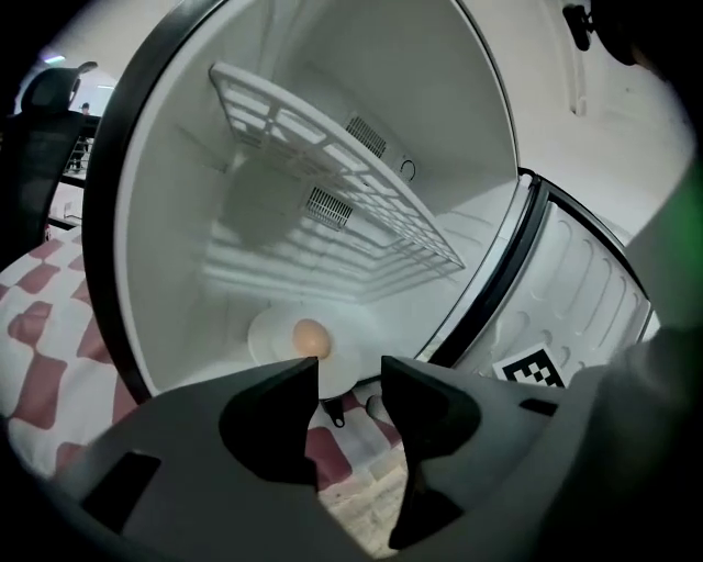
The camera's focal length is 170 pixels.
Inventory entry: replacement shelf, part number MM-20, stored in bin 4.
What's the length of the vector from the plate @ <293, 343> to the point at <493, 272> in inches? 12.7 in
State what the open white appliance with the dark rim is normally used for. Keeping food and drinks cold
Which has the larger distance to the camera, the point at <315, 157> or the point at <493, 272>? the point at <493, 272>
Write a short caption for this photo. Egg on a plate in an open mini fridge
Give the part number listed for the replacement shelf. The replacement shelf's part number is MM-20.
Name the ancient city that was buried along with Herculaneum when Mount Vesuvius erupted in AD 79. The city was Pompeii.
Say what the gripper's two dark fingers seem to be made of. They seem to be made of black plastic or rubber.
